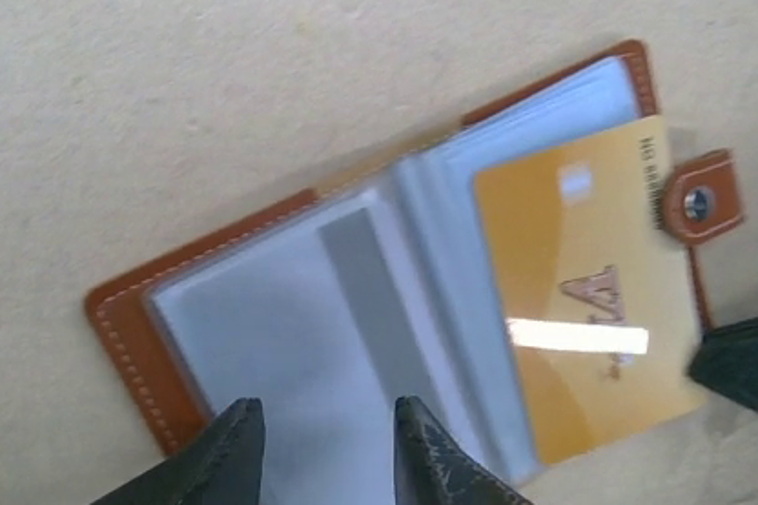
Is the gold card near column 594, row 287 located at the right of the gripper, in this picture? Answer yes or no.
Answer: Yes.
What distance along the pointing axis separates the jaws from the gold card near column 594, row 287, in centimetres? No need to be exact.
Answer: Around 5 cm.
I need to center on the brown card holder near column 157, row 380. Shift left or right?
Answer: Left.
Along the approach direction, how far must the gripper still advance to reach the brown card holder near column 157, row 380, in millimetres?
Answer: Around 16 mm.
